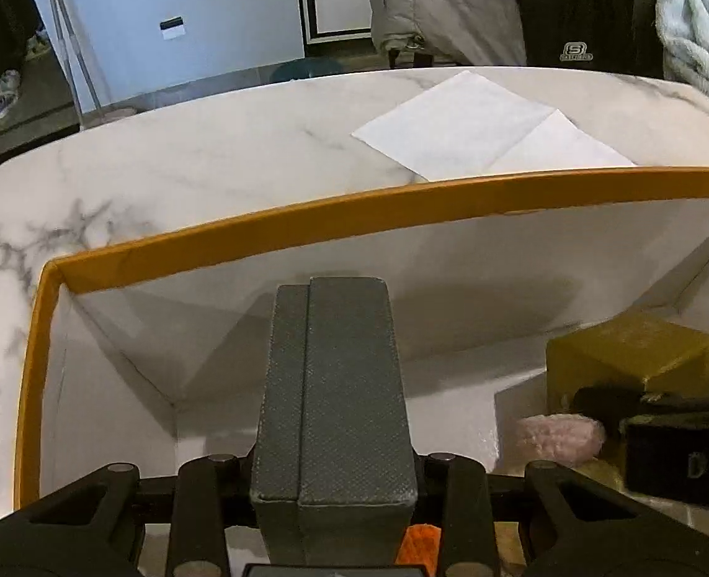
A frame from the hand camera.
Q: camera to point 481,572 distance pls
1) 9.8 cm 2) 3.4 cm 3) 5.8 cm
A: 3
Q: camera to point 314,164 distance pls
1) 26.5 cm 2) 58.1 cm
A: 1
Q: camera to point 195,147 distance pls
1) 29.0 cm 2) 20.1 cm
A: 1
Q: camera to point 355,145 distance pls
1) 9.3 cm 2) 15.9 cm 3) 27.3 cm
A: 3
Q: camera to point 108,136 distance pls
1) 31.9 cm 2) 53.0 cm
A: 1
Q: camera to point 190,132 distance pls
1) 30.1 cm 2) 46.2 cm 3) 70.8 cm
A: 1
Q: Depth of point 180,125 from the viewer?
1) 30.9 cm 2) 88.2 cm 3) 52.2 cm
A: 1
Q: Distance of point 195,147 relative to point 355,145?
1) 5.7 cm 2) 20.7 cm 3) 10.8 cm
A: 3
